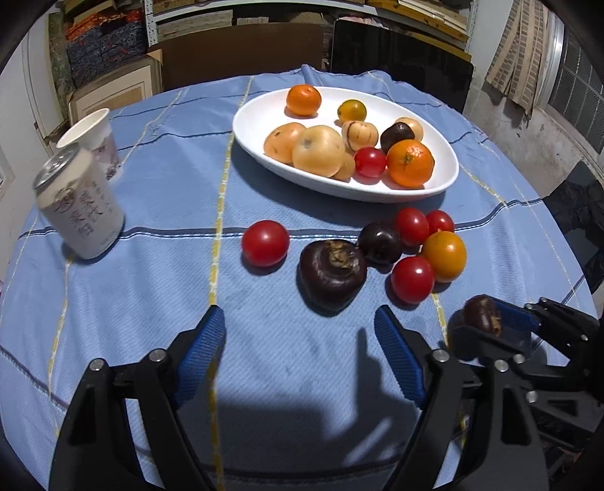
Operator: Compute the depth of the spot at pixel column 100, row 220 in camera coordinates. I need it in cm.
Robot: 13
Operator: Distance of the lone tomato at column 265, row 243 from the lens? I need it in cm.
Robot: 14
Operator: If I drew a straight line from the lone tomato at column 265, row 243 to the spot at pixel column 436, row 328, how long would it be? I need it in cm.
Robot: 13
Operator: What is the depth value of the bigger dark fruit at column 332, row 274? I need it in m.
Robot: 0.13
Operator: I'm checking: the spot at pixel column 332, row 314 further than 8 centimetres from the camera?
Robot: yep
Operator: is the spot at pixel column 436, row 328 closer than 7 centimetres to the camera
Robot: nope
